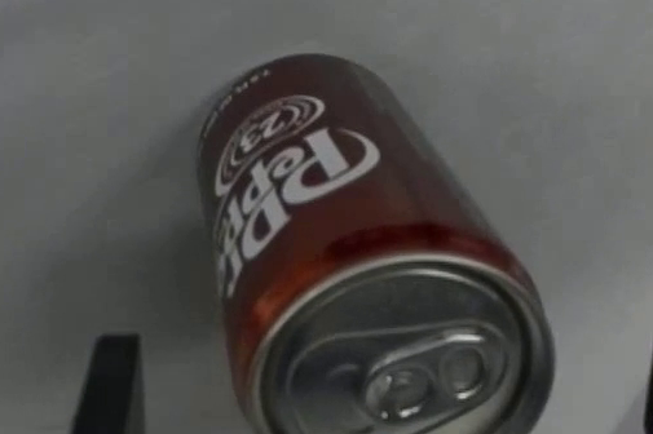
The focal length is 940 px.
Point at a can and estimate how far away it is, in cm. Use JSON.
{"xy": [392, 357], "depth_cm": 16.1}
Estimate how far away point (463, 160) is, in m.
0.260
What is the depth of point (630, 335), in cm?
29.5
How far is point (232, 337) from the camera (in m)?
0.171
